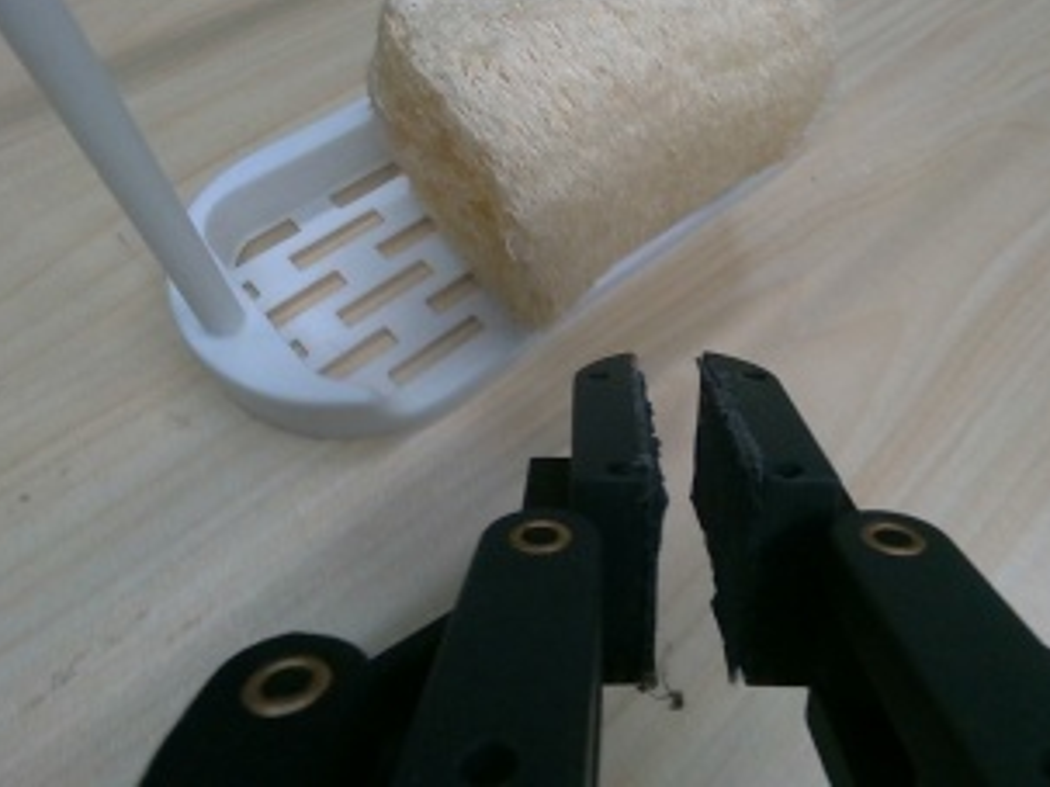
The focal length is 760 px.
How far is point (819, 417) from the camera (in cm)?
15.9
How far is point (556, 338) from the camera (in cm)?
16.1
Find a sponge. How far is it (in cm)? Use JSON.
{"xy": [594, 84], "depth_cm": 11.8}
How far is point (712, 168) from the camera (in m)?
0.14
